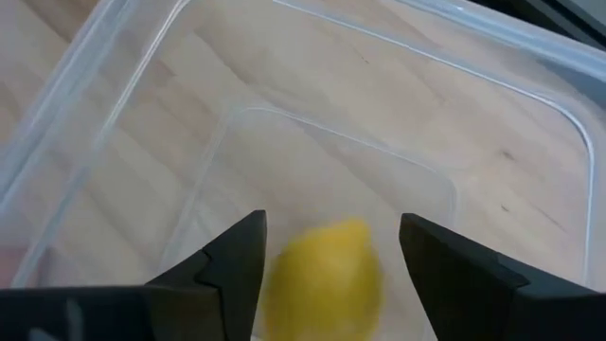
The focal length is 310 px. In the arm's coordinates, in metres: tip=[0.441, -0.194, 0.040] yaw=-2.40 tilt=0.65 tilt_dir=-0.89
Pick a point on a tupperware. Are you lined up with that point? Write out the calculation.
Tupperware: pixel (530, 104)
Where the gripper would land, going straight down: (321, 233)
Offset right in the picture ≈ 0.122 m
Offset up in the picture ≈ 0.074 m
Picture right, in the arm's axes = (cos(yaw), sin(yaw)) = (cos(-2.40), sin(-2.40)) = (-0.737, -0.675)
Picture up, in the arm's axes = (-sin(yaw), cos(yaw)) = (0.675, -0.737)
Move = offset right · picture right + offset up · picture up = 0.122 · (-0.737, -0.675) + 0.074 · (0.675, -0.737) = (-0.040, -0.137) m
Goal = tip + move = (0.441, -0.194) + (-0.040, -0.137) = (0.401, -0.331) m
Distance to move = √((-0.040)² + (-0.137)²) = 0.143 m
Lined up (within 0.02 m)? 0.143 ≥ 0.02, so no
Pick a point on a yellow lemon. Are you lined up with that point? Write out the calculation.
Yellow lemon: pixel (326, 278)
Where the gripper would land, going straight down: (321, 233)
Offset right in the picture ≈ 0.001 m
Offset up in the picture ≈ -0.018 m
Picture right, in the arm's axes = (cos(yaw), sin(yaw)) = (cos(-2.40), sin(-2.40)) = (-0.737, -0.675)
Picture up, in the arm's axes = (-sin(yaw), cos(yaw)) = (0.675, -0.737)
Move = offset right · picture right + offset up · picture up = 0.001 · (-0.737, -0.675) + (-0.018) · (0.675, -0.737) = (-0.013, 0.013) m
Goal = tip + move = (0.441, -0.194) + (-0.013, 0.013) = (0.428, -0.181) m
Distance to move = √((-0.013)² + 0.013²) = 0.018 m
Lined up (within 0.02 m)? 0.018 < 0.02, so yes
